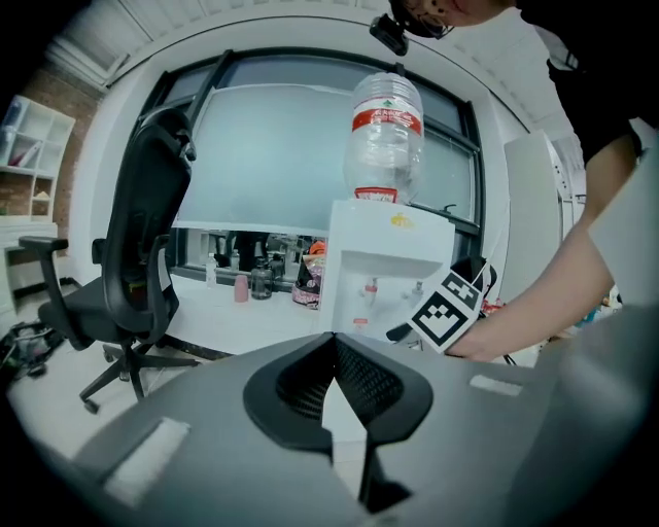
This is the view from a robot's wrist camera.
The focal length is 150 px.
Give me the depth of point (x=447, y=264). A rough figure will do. 31 centimeters
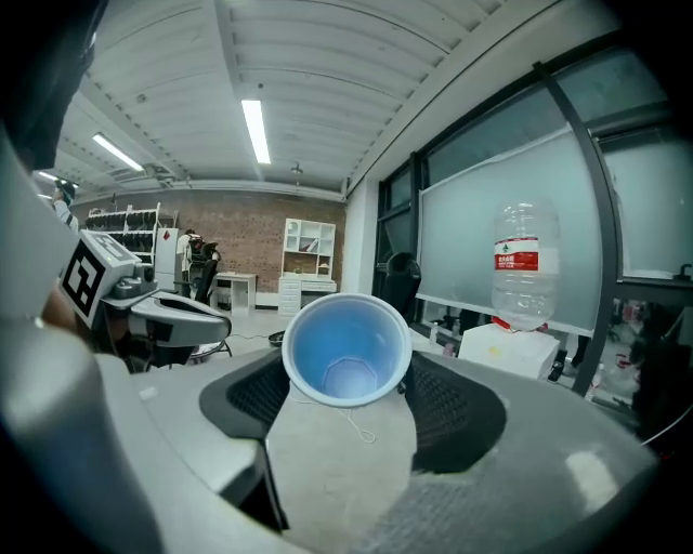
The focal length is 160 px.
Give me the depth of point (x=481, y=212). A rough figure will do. 104 centimeters
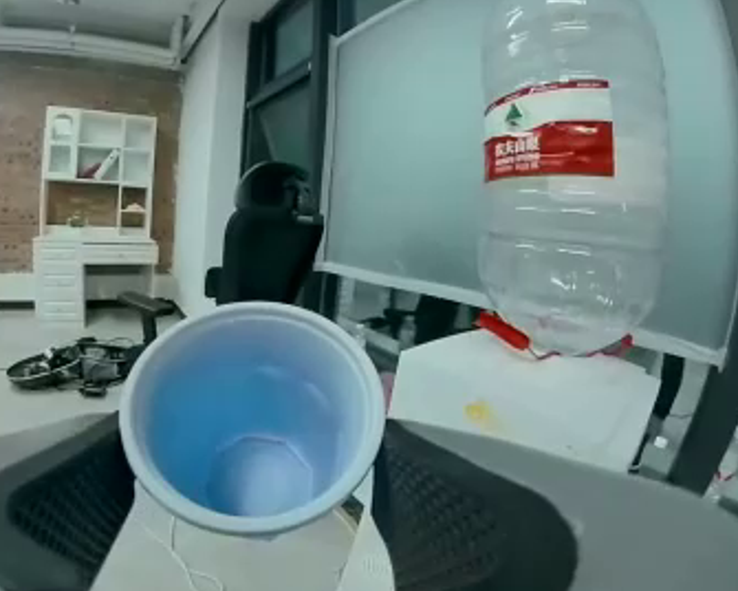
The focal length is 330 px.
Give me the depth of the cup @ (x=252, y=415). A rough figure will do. 10 centimeters
